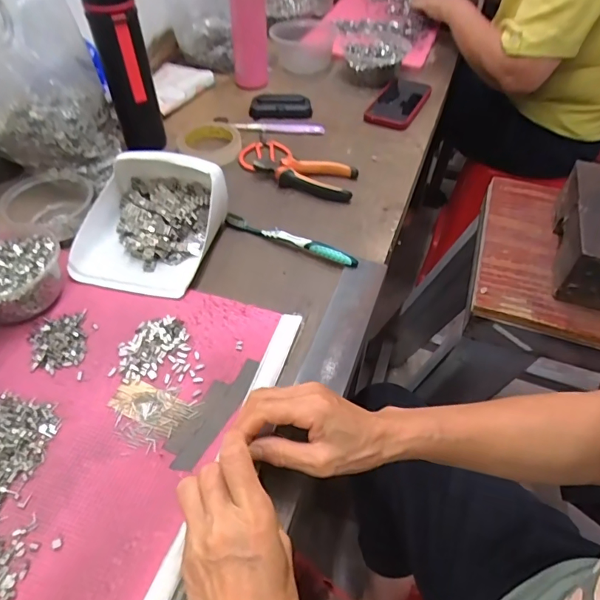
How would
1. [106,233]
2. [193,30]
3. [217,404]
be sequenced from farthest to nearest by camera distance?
[193,30], [106,233], [217,404]

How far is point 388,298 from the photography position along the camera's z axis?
1.42 meters

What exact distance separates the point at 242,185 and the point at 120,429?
0.41 m

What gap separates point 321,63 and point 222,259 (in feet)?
1.90

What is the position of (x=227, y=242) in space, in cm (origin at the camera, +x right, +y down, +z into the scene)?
(-9.3, -7.4, 58.6)

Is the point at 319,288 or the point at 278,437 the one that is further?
the point at 319,288

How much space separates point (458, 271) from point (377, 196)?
307mm

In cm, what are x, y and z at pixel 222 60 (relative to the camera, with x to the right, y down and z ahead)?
(-15.2, -46.9, 88.9)

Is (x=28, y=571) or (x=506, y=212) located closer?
(x=28, y=571)

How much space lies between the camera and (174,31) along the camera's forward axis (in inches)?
34.39

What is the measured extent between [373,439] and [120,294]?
32.6 cm

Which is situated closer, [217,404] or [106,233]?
[217,404]

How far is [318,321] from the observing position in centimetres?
50.1

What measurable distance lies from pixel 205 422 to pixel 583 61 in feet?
3.33

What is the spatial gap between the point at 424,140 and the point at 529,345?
36.5cm

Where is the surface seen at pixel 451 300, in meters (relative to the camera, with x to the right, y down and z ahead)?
(0.318, 0.001, 0.955)

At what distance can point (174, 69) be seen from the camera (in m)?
0.83

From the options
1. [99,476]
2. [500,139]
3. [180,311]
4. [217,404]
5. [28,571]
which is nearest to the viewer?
[28,571]

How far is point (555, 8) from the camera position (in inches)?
32.86

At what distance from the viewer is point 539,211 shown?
696 mm

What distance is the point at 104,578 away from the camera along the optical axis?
0.34m

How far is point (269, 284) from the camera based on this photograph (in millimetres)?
542

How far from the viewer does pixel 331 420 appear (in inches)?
13.74
